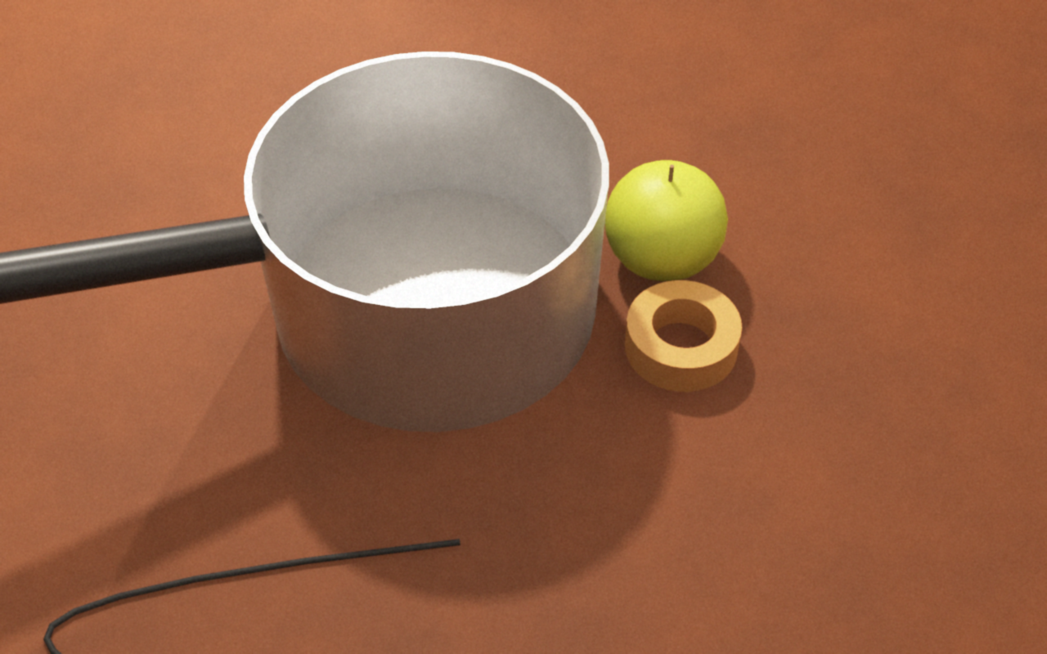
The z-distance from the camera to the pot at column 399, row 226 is 31.2 inches.
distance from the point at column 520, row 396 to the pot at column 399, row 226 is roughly 5.4 inches
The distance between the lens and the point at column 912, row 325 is 29.7 inches.
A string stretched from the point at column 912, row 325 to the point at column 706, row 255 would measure 4.4 inches.
